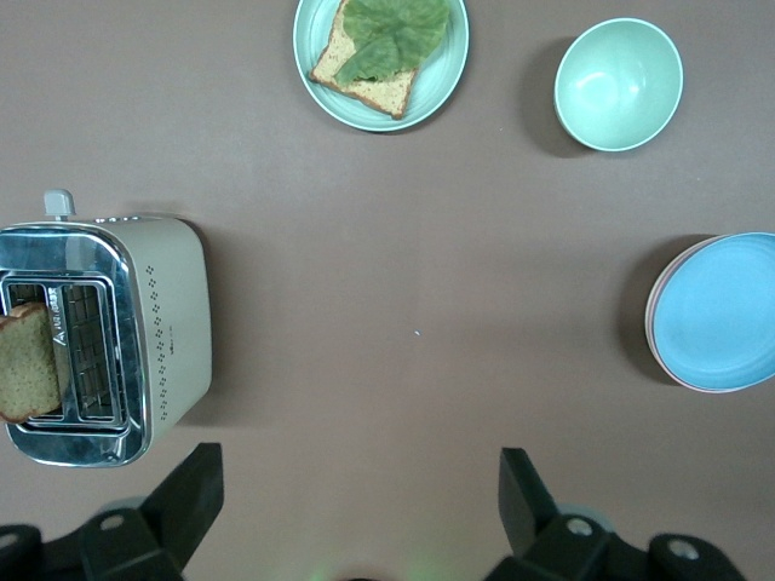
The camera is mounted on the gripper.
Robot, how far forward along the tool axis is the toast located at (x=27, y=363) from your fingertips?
27.8 cm

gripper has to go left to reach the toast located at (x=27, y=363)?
yep

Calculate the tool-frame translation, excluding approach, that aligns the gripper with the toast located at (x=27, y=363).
33.8 cm to the left; 2.7 cm down

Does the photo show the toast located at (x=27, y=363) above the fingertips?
yep

